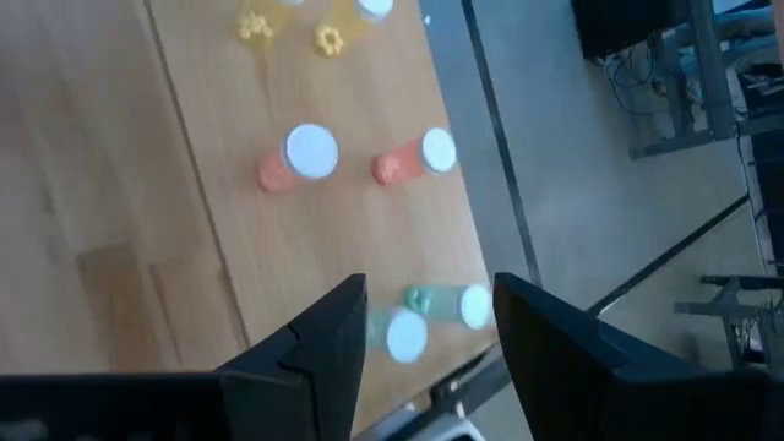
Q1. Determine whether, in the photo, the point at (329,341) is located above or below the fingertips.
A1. below

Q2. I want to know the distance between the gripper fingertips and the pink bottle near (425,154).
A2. 13.8 centimeters

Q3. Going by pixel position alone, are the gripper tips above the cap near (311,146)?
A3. no

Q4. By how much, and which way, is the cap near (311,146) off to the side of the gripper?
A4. left by 5.3 centimeters

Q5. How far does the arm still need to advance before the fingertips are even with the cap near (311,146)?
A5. 9.5 centimeters

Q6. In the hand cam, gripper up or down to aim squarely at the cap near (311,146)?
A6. up

